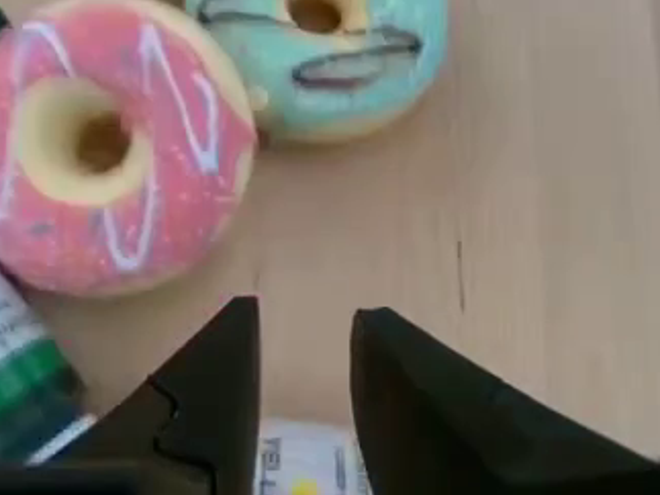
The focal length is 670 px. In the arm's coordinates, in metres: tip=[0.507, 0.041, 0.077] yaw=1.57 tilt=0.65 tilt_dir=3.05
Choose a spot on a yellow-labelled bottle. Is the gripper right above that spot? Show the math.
Yellow-labelled bottle: at (301, 475)
Going straight down, the gripper lands at: (264, 364)
Error right in the image ≈ 0.006 m
Error up in the image ≈ -0.028 m
Image right, in the arm's axes = (cos(yaw), sin(yaw)) = (cos(1.57), sin(1.57)) = (0.001, 1.000)
Image up, in the arm's axes = (-sin(yaw), cos(yaw)) = (-1.000, 0.001)
Move = error right × image right + error up × image up = 0.006 × (0.001, 1.000) + (-0.028) × (-1.000, 0.001) = (0.028, 0.006) m
Goal = tip + move = (0.507, 0.041) + (0.028, 0.006) = (0.535, 0.047) m
Distance to move = √(0.028² + 0.006²) = 0.029 m
Lined up (within 0.02 m)? 0.029 ≥ 0.02, so no
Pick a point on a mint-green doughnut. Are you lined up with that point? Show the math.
Mint-green doughnut: at (315, 15)
Going straight down, the gripper lands at: (264, 364)
Error right in the image ≈ 0.016 m
Error up in the image ≈ 0.108 m
Image right, in the arm's axes = (cos(yaw), sin(yaw)) = (cos(1.57), sin(1.57)) = (0.001, 1.000)
Image up, in the arm's axes = (-sin(yaw), cos(yaw)) = (-1.000, 0.001)
Move = error right × image right + error up × image up = 0.016 × (0.001, 1.000) + 0.108 × (-1.000, 0.001) = (-0.108, 0.016) m
Goal = tip + move = (0.507, 0.041) + (-0.108, 0.016) = (0.399, 0.057) m
Distance to move = √((-0.108)² + 0.016²) = 0.109 m
Lined up (within 0.02 m)? 0.109 ≥ 0.02, so no
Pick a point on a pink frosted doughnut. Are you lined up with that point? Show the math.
Pink frosted doughnut: at (101, 142)
Going straight down, the gripper lands at: (264, 364)
Error right in the image ≈ -0.047 m
Error up in the image ≈ 0.058 m
Image right, in the arm's axes = (cos(yaw), sin(yaw)) = (cos(1.57), sin(1.57)) = (0.001, 1.000)
Image up, in the arm's axes = (-sin(yaw), cos(yaw)) = (-1.000, 0.001)
Move = error right × image right + error up × image up = -0.047 × (0.001, 1.000) + 0.058 × (-1.000, 0.001) = (-0.058, -0.047) m
Goal = tip + move = (0.507, 0.041) + (-0.058, -0.047) = (0.449, -0.006) m
Distance to move = √((-0.058)² + (-0.047)²) = 0.075 m
Lined up (within 0.02 m)? 0.075 ≥ 0.02, so no
